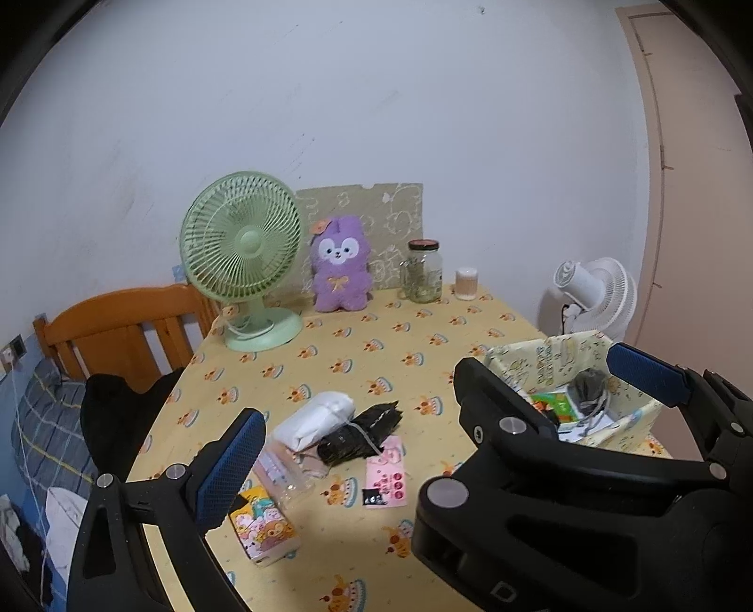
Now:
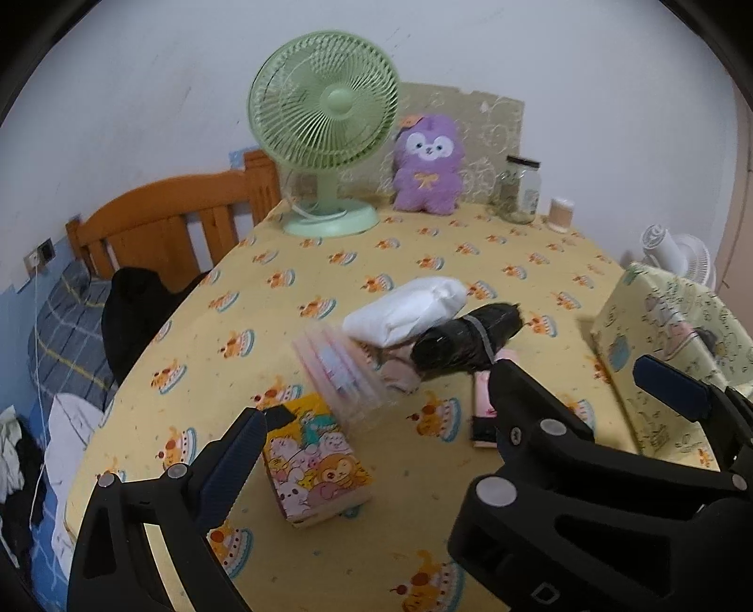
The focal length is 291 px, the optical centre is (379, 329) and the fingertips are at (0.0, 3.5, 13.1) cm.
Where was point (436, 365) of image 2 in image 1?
[333, 459]
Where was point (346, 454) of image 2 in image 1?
[280, 520]
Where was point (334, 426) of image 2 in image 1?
[271, 504]
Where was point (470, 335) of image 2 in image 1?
[352, 437]
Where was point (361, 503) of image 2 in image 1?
[295, 549]
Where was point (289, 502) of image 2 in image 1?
[250, 549]
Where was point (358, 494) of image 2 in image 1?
[291, 543]
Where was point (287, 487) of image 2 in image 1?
[248, 541]
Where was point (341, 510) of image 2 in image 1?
[284, 554]
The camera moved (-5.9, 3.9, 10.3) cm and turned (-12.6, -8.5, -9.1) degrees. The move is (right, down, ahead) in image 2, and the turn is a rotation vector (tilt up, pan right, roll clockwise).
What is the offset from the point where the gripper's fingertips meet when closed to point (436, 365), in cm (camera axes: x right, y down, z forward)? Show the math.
Match in image 1: (333, 459)
Lens distortion: too large to triangulate
Depth ≈ 19.7 cm
Right of the camera ≈ 4.0 cm
Down from the camera ≈ 2.5 cm
From the fingertips = (right, down, depth) - fingertips = (4.0, 2.5, 19.7) - (0.0, 3.5, 13.1) = (4.0, -1.0, 6.6) cm
Between the fingers? no
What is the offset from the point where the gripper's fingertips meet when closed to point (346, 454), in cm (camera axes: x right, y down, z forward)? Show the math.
Match in image 1: (280, 520)
Lens distortion: too large to triangulate
Depth ≈ 14.6 cm
Right of the camera ≈ -1.8 cm
Down from the camera ≈ 6.7 cm
From the fingertips = (right, down, depth) - fingertips = (-1.8, 6.7, 14.6) - (0.0, 3.5, 13.1) = (-1.8, 3.2, 1.5) cm
Between the fingers? no
